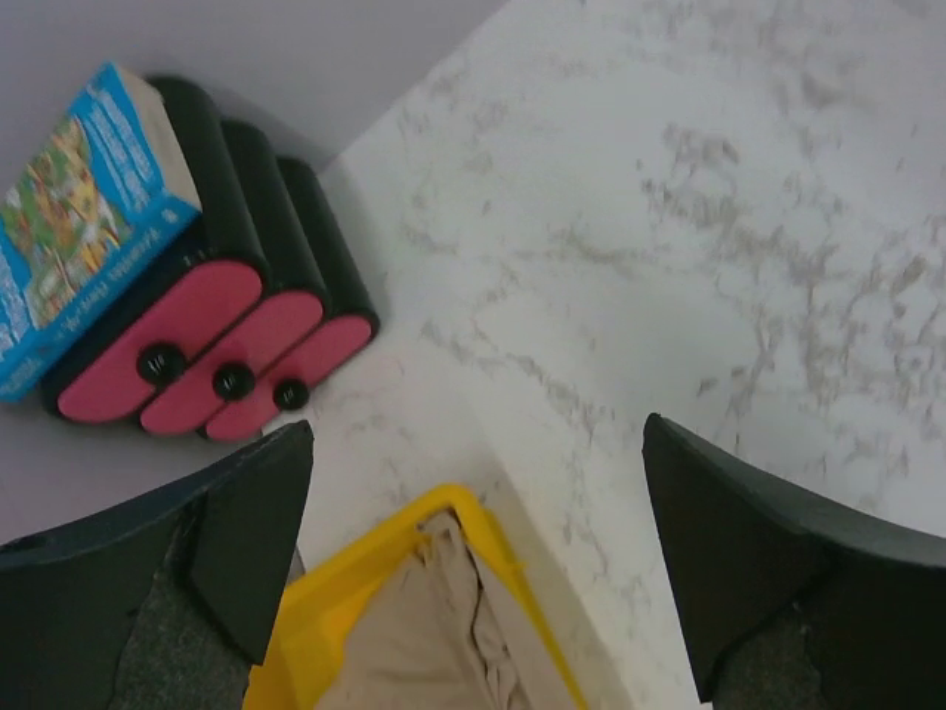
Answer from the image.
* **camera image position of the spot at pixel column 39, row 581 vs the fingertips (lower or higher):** Lower
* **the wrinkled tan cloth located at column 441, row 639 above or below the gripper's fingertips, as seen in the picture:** Below
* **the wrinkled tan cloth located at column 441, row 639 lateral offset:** Left: 25 mm
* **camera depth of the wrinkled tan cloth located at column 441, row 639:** 389 mm
